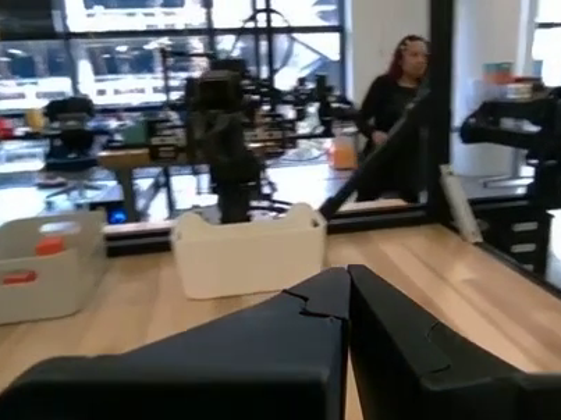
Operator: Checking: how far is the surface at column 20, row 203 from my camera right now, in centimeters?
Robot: 421.5 centimeters
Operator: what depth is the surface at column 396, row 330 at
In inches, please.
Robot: 2.8 inches
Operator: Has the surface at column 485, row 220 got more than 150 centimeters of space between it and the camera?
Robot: nope
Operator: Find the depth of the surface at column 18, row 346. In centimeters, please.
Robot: 50.5 centimeters
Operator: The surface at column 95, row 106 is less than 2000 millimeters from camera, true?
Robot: nope
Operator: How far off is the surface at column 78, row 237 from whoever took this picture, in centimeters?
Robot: 72.4 centimeters
